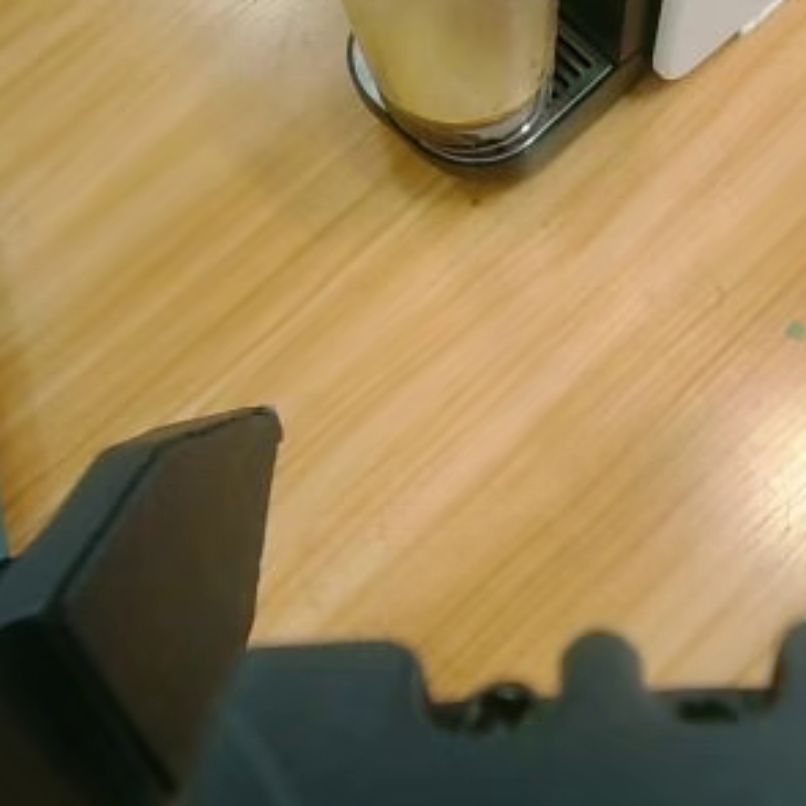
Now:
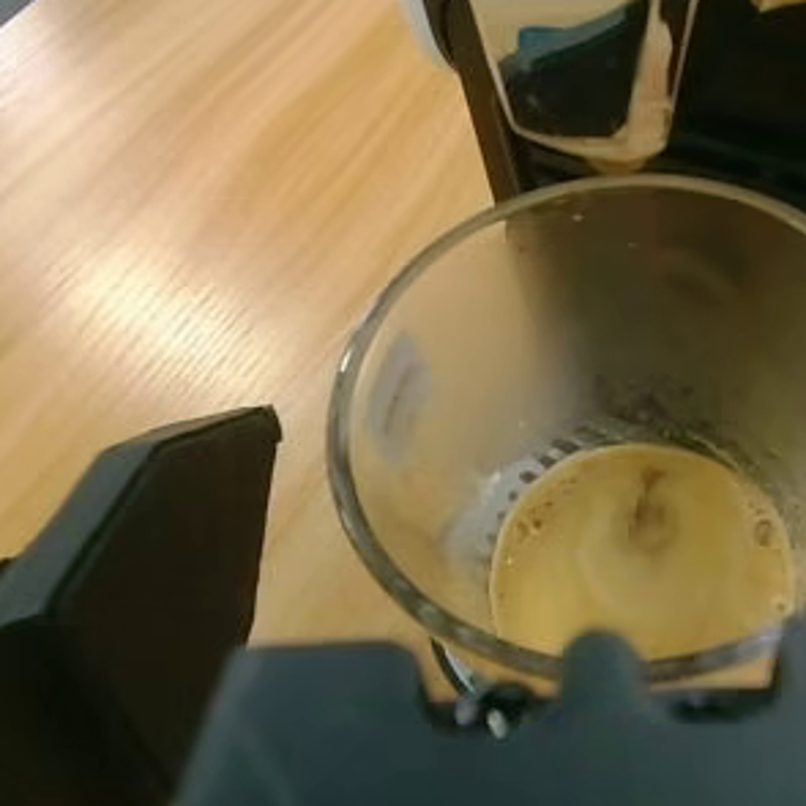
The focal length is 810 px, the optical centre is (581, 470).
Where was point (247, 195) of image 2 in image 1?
out of view
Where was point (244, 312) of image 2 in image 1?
out of view
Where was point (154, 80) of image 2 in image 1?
out of view
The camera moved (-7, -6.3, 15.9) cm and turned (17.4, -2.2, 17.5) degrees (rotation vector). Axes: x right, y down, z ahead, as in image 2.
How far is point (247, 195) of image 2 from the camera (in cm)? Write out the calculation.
Match in image 1: out of view, so can't triangulate
Depth ≈ 28.2 cm
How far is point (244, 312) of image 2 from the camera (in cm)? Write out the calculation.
Match in image 1: out of view, so can't triangulate
Depth ≈ 25.5 cm
